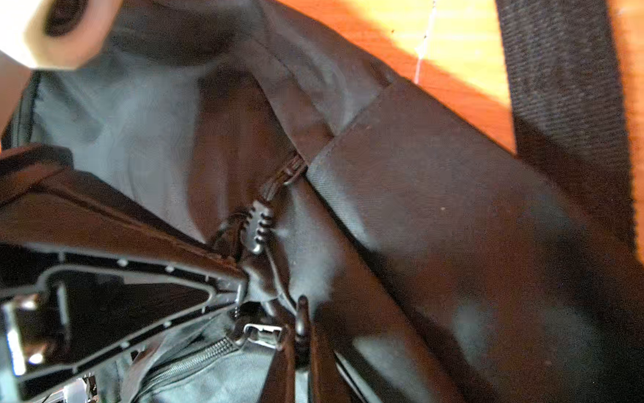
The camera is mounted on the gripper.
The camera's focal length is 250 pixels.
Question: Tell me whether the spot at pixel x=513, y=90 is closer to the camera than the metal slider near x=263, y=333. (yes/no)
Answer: yes

